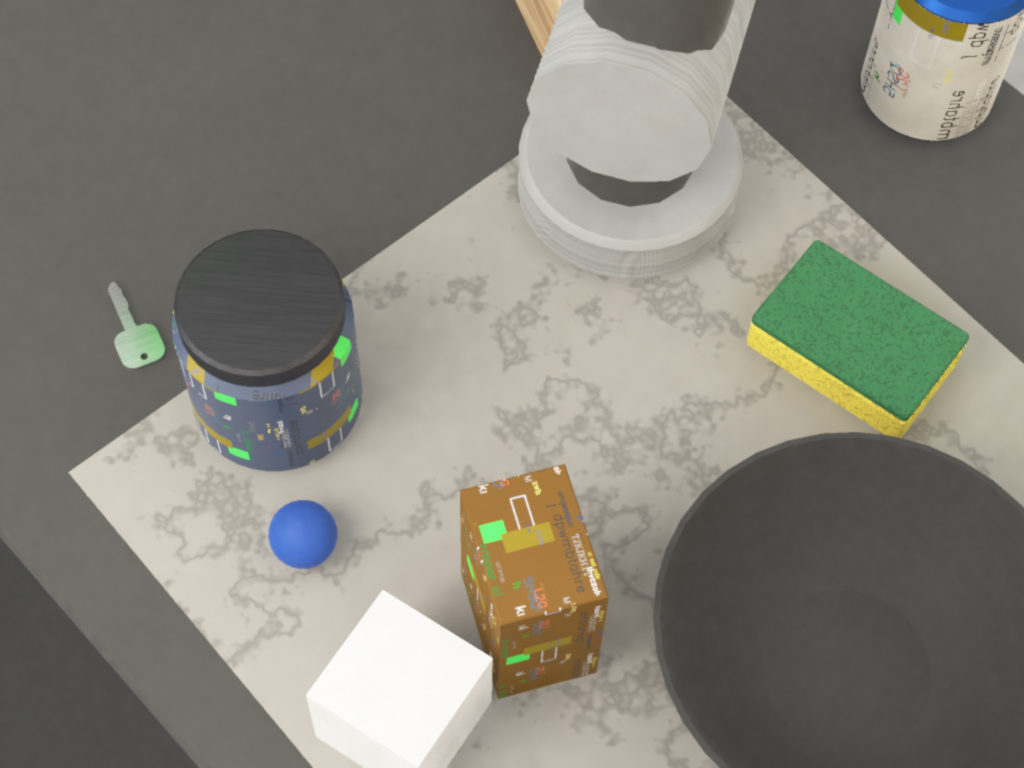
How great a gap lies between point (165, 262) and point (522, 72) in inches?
8.93

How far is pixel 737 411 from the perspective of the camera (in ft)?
3.206

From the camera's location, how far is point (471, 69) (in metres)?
1.076

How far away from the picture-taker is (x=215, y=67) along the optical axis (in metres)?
1.074

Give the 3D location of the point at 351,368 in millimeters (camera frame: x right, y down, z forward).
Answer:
(-77, -7, 919)

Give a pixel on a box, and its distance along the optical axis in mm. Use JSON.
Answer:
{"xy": [532, 580], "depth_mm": 827}

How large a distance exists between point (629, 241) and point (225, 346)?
0.226m

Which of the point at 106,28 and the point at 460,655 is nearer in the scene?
the point at 460,655

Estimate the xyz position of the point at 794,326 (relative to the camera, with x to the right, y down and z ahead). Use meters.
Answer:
(0.142, -0.029, 0.968)

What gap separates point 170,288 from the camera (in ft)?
3.302

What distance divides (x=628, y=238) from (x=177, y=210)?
0.243 metres

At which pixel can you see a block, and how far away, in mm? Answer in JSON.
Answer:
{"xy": [400, 691], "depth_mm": 844}

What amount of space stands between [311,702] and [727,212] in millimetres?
343

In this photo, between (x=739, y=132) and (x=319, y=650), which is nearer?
(x=319, y=650)

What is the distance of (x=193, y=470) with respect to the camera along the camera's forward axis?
0.957 metres

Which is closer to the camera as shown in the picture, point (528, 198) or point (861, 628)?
point (861, 628)

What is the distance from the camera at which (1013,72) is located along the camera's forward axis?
4.610ft

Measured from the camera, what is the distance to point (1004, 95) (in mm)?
1073

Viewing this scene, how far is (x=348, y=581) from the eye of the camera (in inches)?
36.64
